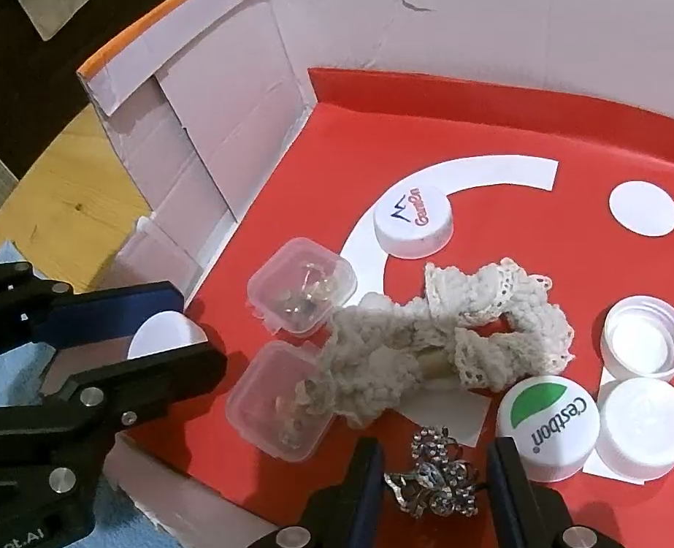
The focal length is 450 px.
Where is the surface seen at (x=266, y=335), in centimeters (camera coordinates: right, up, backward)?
(-2.7, -2.3, -16.9)

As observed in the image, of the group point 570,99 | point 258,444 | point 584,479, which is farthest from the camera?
point 570,99

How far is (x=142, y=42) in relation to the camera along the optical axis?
0.14m

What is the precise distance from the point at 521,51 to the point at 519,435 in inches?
6.03

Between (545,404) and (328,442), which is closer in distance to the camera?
(545,404)

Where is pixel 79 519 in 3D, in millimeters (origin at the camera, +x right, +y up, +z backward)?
(-64, -52, -82)

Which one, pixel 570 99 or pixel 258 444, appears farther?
pixel 570 99

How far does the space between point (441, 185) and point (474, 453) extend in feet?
0.37

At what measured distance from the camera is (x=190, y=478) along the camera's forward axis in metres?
0.14

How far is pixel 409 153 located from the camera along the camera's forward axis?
0.670 ft

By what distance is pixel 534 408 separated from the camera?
11.1 cm

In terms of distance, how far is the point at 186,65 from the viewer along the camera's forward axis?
167 millimetres

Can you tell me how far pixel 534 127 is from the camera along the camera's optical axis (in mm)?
189

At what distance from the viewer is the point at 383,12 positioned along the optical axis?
0.18 meters

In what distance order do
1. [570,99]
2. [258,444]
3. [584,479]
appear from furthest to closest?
[570,99] → [258,444] → [584,479]

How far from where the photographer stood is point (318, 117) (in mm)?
237

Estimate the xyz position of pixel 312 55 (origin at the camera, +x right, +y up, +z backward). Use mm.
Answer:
(-17, 112, -215)

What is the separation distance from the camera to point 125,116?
152 mm

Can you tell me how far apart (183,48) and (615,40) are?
170 mm

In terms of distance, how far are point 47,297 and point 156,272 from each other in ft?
0.17

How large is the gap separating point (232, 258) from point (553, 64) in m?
0.16

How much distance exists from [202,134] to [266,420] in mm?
123

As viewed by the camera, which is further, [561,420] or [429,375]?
[429,375]
